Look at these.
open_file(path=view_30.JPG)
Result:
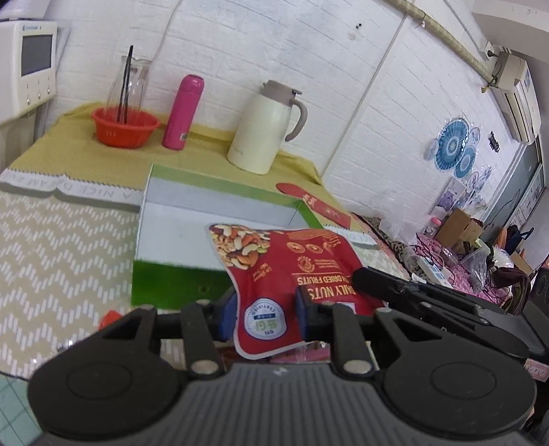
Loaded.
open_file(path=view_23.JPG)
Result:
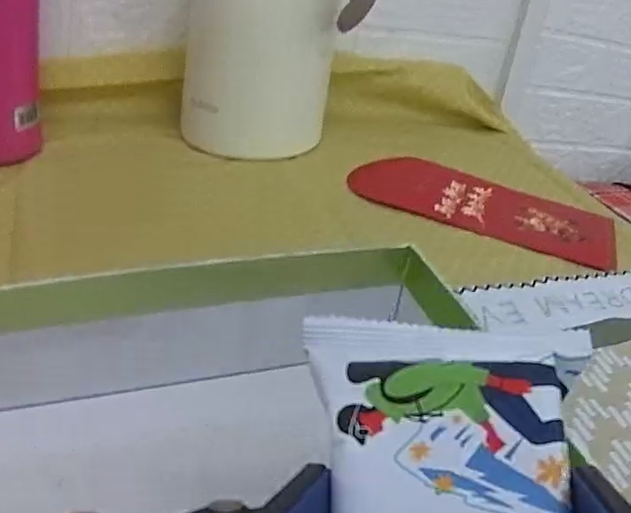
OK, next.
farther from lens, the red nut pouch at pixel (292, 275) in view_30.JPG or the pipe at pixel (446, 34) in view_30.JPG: the pipe
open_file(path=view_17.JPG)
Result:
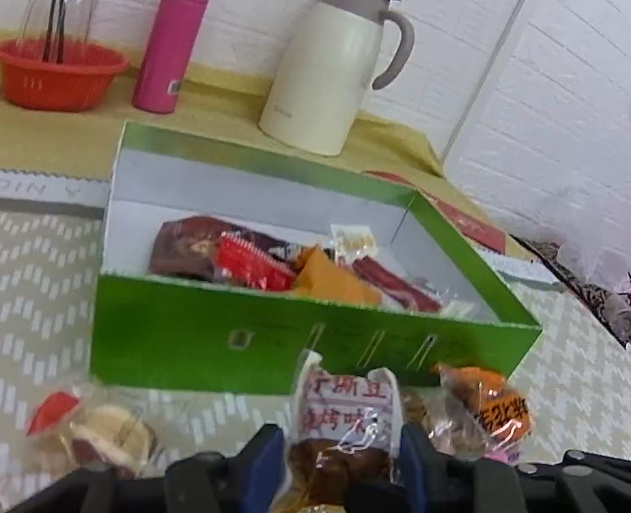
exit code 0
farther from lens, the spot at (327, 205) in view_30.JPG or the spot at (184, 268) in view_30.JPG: the spot at (327, 205) in view_30.JPG
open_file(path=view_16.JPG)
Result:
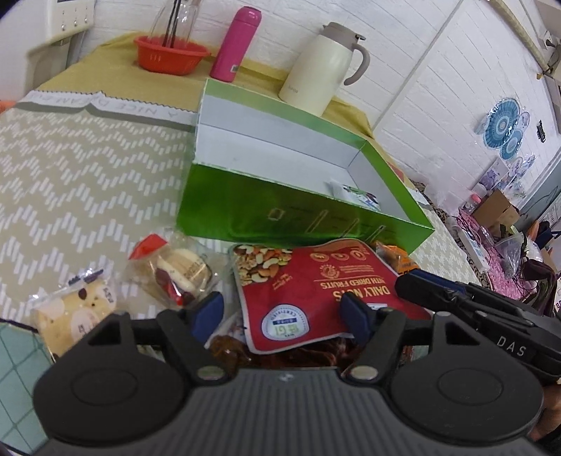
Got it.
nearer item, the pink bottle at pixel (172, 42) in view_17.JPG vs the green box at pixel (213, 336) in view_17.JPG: the green box
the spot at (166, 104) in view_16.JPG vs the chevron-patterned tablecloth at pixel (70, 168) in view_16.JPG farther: the spot at (166, 104) in view_16.JPG
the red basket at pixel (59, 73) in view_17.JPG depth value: 19.5 in
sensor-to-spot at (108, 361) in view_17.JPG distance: 9.2 in
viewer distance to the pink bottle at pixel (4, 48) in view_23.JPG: 18.7 in
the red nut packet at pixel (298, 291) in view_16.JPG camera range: 6.6 in
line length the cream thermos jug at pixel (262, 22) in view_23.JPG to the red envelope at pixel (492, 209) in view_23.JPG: 9.6 in
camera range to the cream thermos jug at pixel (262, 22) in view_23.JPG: 20.2 in
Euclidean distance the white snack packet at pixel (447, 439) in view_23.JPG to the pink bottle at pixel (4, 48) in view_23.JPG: 19.3 in
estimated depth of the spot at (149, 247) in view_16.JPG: 6.0 in
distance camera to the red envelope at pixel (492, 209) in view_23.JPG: 20.9 in
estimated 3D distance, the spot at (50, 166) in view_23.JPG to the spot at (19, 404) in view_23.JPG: 11.1 in
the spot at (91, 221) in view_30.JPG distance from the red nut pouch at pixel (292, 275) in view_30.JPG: 11.7 in
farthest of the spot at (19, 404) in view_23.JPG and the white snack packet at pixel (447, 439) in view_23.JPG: the spot at (19, 404) in view_23.JPG
